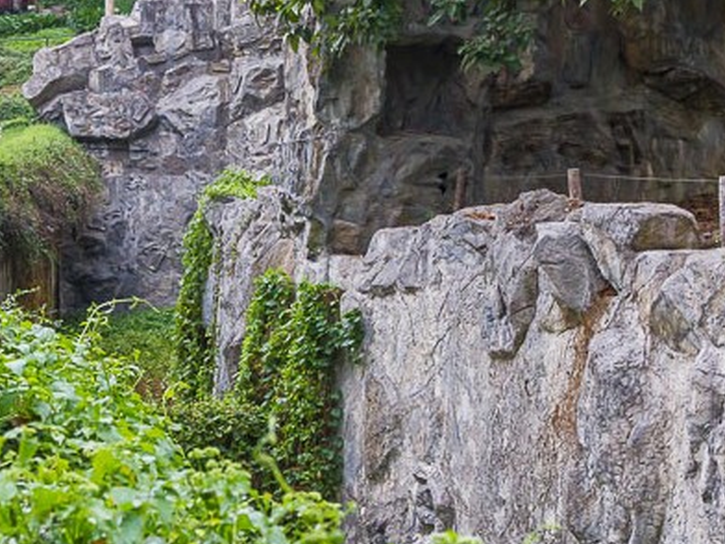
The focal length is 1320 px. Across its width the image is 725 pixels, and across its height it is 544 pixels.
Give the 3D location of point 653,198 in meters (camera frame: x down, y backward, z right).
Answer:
(-0.77, -13.98, 3.04)

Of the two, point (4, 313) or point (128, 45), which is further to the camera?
point (128, 45)

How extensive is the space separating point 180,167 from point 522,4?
13489 mm

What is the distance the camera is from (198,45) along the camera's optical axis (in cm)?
2557

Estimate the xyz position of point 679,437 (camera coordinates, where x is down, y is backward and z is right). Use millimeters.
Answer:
(995, -8168, 1913)

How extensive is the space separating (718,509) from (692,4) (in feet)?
23.5

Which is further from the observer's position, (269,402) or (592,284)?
(269,402)

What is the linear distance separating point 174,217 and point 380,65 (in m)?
12.0

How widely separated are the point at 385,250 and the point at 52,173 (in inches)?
487

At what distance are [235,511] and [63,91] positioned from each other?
926 inches

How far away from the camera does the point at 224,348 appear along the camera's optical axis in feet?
54.9

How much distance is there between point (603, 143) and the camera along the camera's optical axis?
48.0 feet

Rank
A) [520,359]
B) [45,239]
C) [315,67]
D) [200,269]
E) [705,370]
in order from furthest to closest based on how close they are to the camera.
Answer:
[45,239] > [200,269] > [315,67] > [520,359] > [705,370]

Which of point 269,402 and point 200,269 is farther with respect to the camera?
point 200,269

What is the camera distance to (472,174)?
15043 mm

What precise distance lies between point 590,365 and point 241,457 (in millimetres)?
5396

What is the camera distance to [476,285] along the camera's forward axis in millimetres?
10687

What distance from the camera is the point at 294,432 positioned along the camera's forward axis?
1307cm

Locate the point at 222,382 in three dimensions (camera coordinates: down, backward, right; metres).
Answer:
(1.37, -16.51, -1.74)

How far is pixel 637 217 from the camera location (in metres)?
8.90

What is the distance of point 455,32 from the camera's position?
14.1 m

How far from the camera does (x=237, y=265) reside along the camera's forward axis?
1673cm

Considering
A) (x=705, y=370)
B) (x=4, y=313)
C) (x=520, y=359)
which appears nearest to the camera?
(x=4, y=313)
